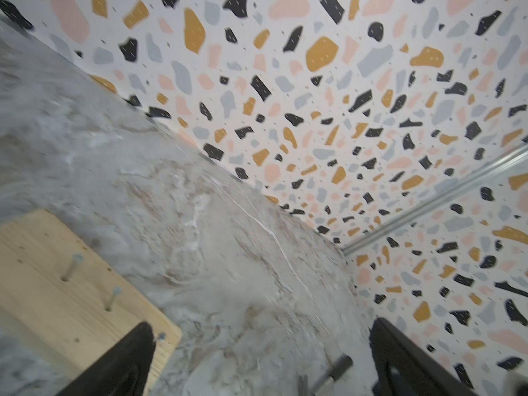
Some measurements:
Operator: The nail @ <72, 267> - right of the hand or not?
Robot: No
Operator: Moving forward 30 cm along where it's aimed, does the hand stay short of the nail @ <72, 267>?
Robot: No
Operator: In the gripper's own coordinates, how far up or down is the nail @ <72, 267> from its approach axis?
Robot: 6.7 cm down
